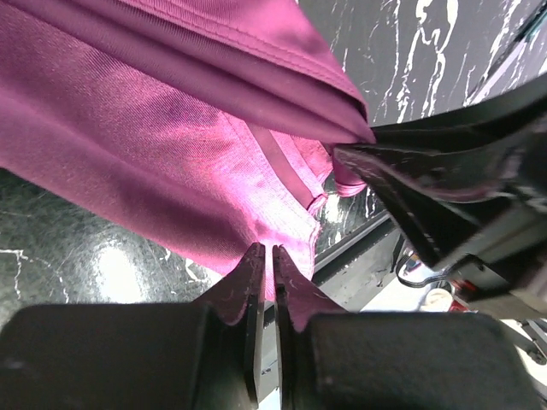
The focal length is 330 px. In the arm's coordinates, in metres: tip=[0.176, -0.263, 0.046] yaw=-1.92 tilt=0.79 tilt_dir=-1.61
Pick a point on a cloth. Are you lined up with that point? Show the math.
Cloth: pixel (181, 119)
Where the gripper would land, going straight down: (233, 223)
Gap right in the image ~ -0.015 m
Gap up in the image ~ 0.055 m
Image right, in the arm's axes = (cos(yaw), sin(yaw)) = (cos(-1.92), sin(-1.92)) = (-0.342, -0.940)
Image up, in the arm's axes = (-sin(yaw), cos(yaw)) = (0.940, -0.342)
Move = gap right * image right + gap up * image up = -0.015 * (-0.342, -0.940) + 0.055 * (0.940, -0.342) = (0.057, -0.005) m
New position = tip + move = (0.176, -0.263) + (0.057, -0.005) = (0.233, -0.268) m
Length of the move = sqrt(0.057**2 + (-0.005)**2) = 0.057 m
Lined up (within 0.02 m)? 0.057 >= 0.02, so no
